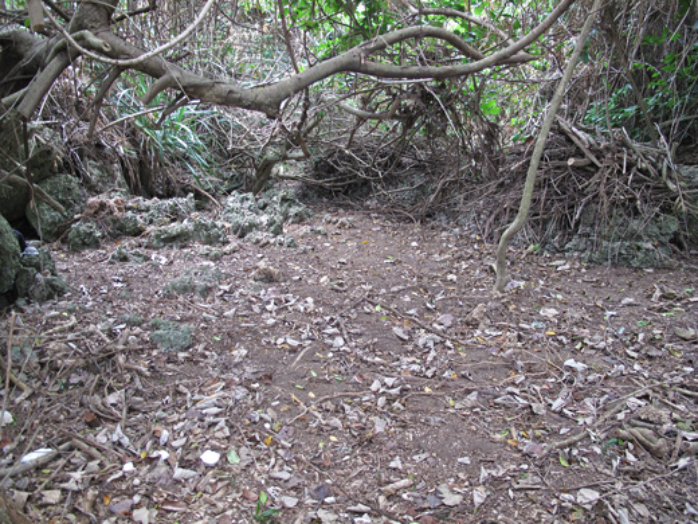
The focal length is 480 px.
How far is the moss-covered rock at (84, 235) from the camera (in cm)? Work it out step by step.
Opposite edges: (66, 236), (103, 236)
Physical span ≈ 27.1 cm
Span in pixels = 103 − 66 = 37 px
Distance = focal length × physical span / span in pixels = 480 × 27.1 / 37 = 351.6 cm
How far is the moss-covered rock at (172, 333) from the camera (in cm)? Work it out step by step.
Opposite edges: (150, 335), (194, 335)
Physical span ≈ 21.6 cm
Span in pixels = 194 − 150 = 44 px
Distance = focal length × physical span / span in pixels = 480 × 21.6 / 44 = 235.6 cm
